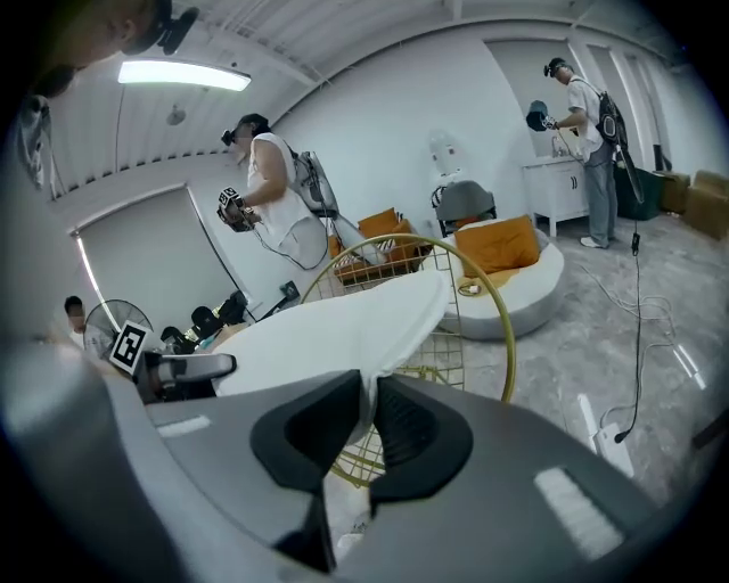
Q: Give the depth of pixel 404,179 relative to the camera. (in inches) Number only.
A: 74.2
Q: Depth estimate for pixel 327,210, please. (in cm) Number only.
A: 84.1
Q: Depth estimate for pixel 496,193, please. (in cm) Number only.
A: 159.8
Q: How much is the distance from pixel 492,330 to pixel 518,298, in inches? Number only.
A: 8.1
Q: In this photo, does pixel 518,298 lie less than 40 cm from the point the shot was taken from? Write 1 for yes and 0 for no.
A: 0
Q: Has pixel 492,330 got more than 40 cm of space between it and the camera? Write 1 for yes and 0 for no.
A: 1
